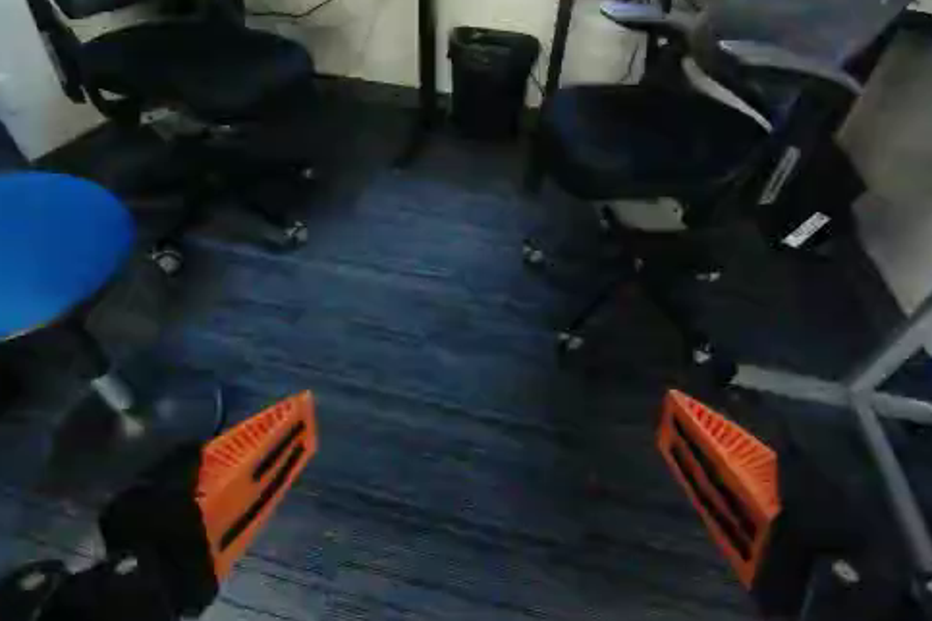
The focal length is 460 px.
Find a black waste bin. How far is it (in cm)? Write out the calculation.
Location: (493, 60)
Endpoints: (454, 82), (527, 82)
Apparent span = 527 - 454 = 73 px
Physical span ~ 31.4 cm
Depth = focal length * physical span / apparent span = 460 * 31.4 / 73 = 197.9 cm
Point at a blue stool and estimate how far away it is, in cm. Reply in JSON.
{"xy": [4, 257], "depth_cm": 58.6}
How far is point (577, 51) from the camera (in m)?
1.989
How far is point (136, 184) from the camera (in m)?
1.591
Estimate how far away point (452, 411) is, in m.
1.099
